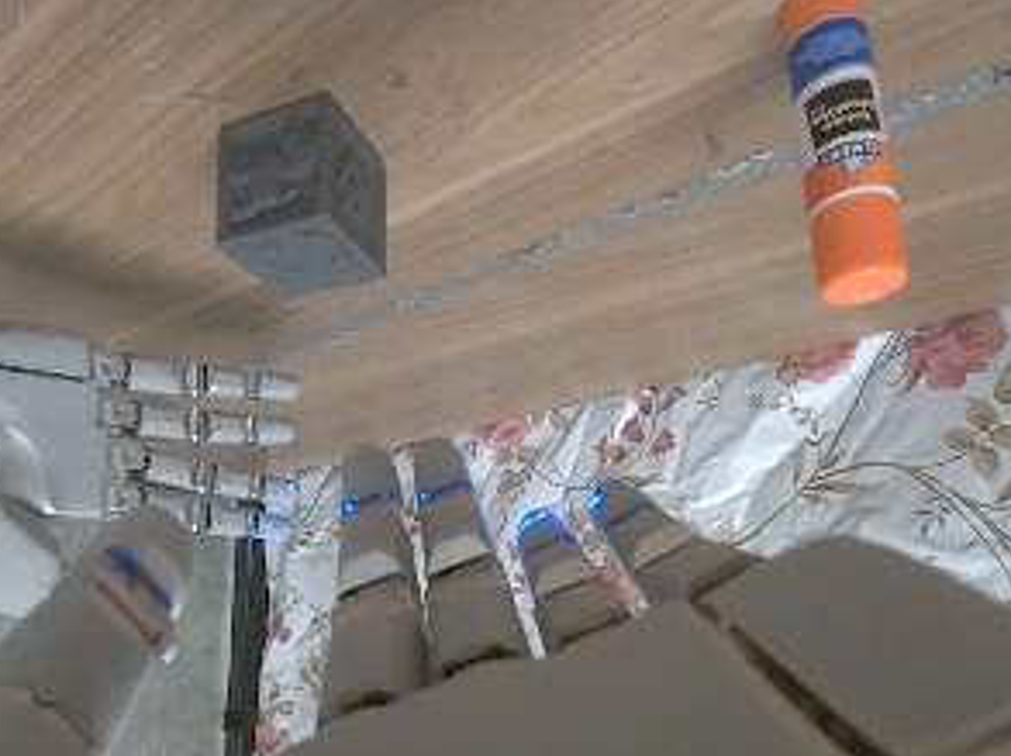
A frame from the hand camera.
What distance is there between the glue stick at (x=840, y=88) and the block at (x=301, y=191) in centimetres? Approximately 20.0 centimeters
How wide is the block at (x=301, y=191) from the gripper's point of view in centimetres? Approximately 7.2 centimeters
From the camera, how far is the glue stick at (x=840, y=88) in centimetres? Approximately 25.9 centimeters
